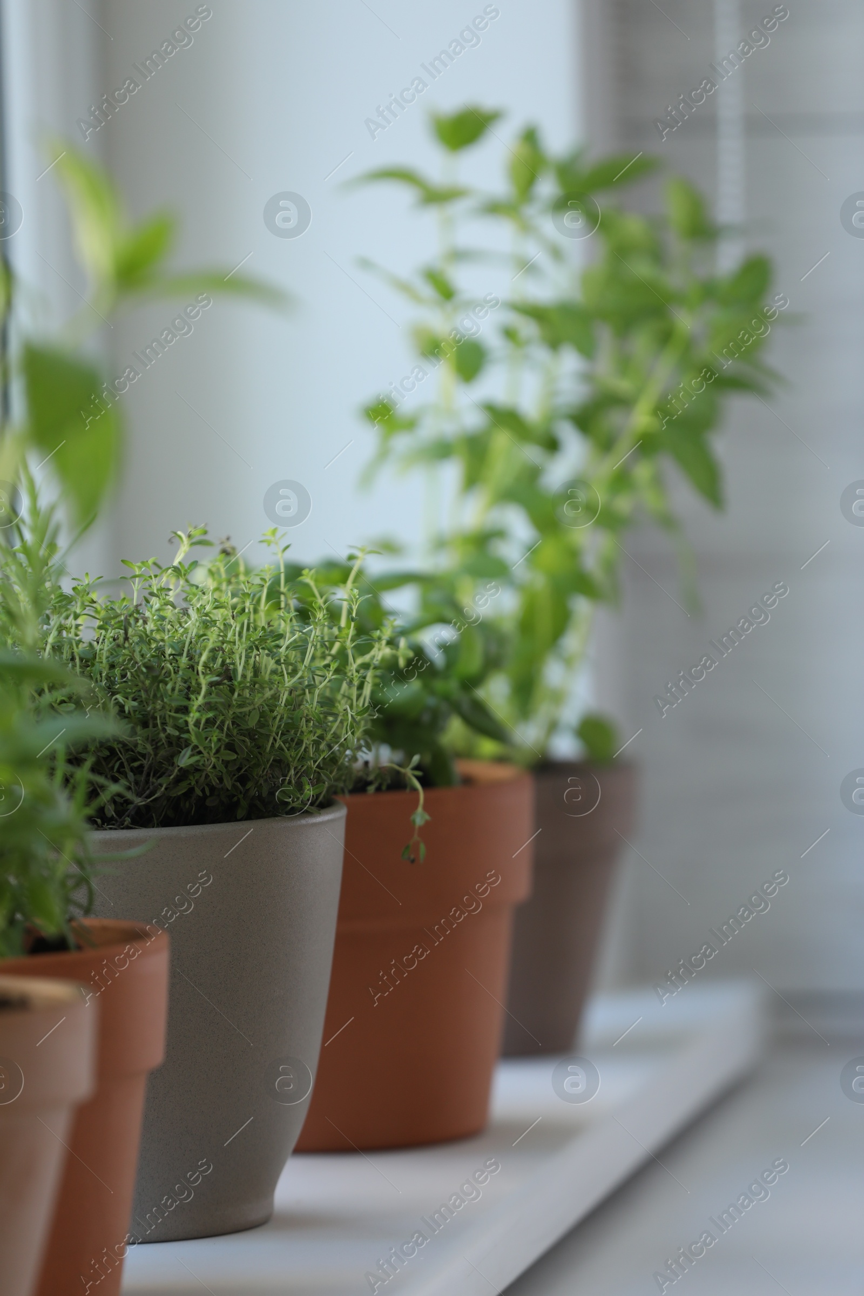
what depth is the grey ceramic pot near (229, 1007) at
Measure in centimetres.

70.4

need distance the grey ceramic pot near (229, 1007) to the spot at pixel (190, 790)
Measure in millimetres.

75

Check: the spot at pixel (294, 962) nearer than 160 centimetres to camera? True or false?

True

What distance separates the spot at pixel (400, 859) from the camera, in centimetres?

80.5

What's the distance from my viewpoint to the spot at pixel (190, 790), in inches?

28.7

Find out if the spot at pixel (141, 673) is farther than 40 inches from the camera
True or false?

False

